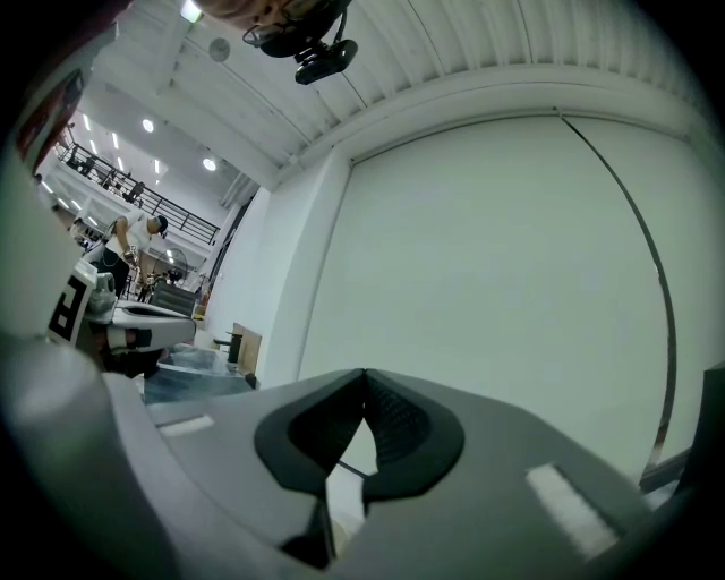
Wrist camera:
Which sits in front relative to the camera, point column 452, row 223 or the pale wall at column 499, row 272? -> Looks like the pale wall at column 499, row 272.
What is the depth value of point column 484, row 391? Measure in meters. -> 0.427 m.
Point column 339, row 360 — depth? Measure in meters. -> Approximately 0.761 m.
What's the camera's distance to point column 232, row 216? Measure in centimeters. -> About 467.3 cm from the camera.
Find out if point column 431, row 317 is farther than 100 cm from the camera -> no
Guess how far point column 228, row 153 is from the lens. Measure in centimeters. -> About 129.9 cm from the camera.
